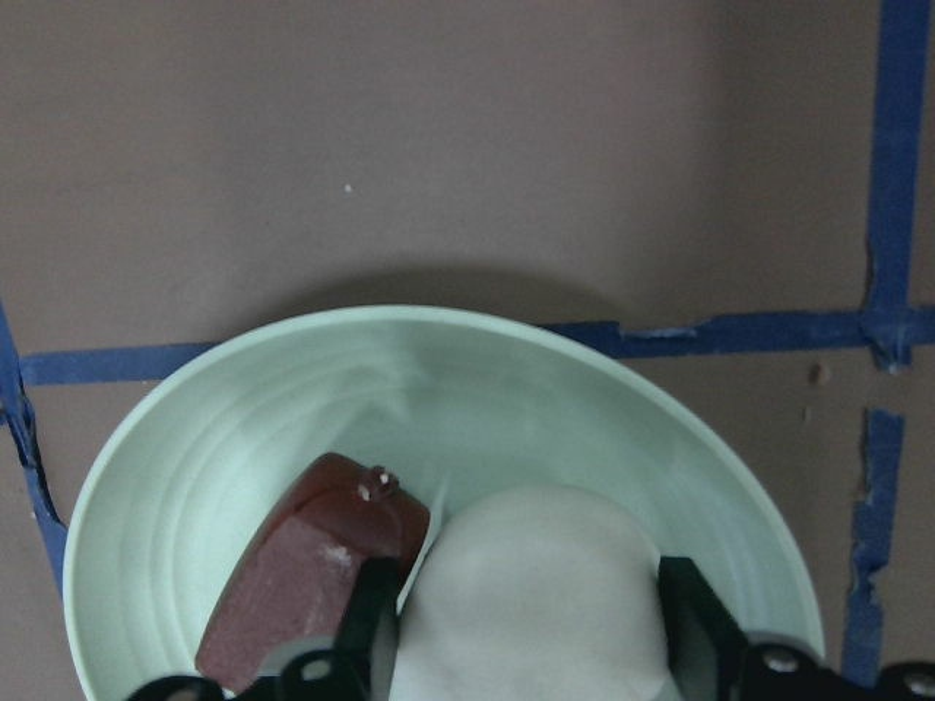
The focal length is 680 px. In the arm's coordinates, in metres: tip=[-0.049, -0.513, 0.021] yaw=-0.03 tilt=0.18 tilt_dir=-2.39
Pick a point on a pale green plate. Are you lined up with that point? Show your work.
Pale green plate: at (427, 393)
Going straight down, the gripper lands at: (524, 595)
Error right in the picture ≈ -0.027 m
Error up in the picture ≈ 0.042 m
Picture right, in the arm's axes = (cos(yaw), sin(yaw)) = (cos(-0.03), sin(-0.03)) = (1.000, -0.030)
Picture up, in the arm's axes = (-sin(yaw), cos(yaw)) = (0.030, 1.000)
Move = error right × picture right + error up × picture up = -0.027 × (1.000, -0.030) + 0.042 × (0.030, 1.000) = (-0.026, 0.043) m
New position = tip + move = (-0.049, -0.513) + (-0.026, 0.043) = (-0.075, -0.470) m
Length of the move = √((-0.026)² + 0.043²) = 0.050 m
Lined up (within 0.02 m)? 0.050 ≥ 0.02, so no
